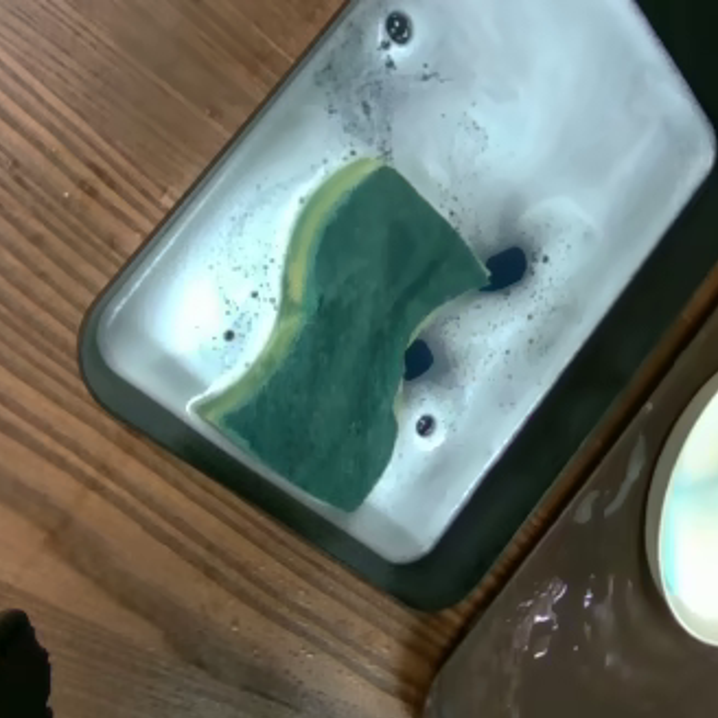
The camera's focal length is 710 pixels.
Horizontally in the frame, is the small tray at (576,121) to the right or left of the hand?
A. left
B. right
Answer: B.
Would advancing the gripper 20 in along its pointing direction leave the fingertips short of the point level with the small tray at (576,121)?
A. Yes
B. No
Answer: B.
right or left: where does the dark blue blob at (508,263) have to go to get to the sponge?
A. left
B. right
Answer: A.
Quick check: if the gripper pushes 4 in straight ahead, do the fingertips stop short of the sponge?
A. No
B. Yes
Answer: B.
To land on the small tray at (576,121), should the sponge move up or down on screen?
A. down
B. up
Answer: B.
